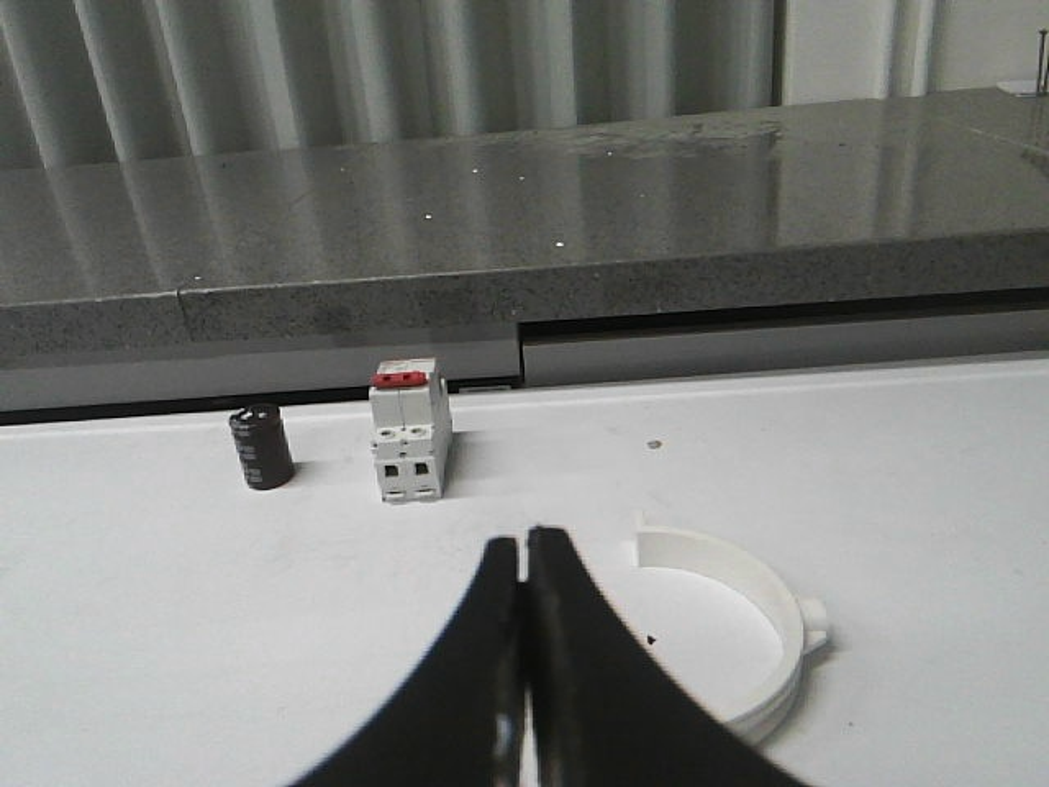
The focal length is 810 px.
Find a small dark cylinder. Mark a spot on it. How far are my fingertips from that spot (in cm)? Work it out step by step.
Where the fingertips would meet: pixel (539, 596), depth ≈ 11.7 cm
Small dark cylinder: pixel (256, 427), depth ≈ 48.2 cm
Ahead = object depth − fingertip depth = 48.2 − 11.7 = 36.5 cm
Right of the fingertips ≈ -16.0 cm
Down from the fingertips ≈ -0.1 cm
Total distance = √(ahead² + right² + down²) = √(36.5² + (-16.0)² + (-0.1)²) = 39.9 cm
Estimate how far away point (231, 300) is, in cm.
55.1
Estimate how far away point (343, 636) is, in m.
0.378
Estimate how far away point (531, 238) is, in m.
0.596
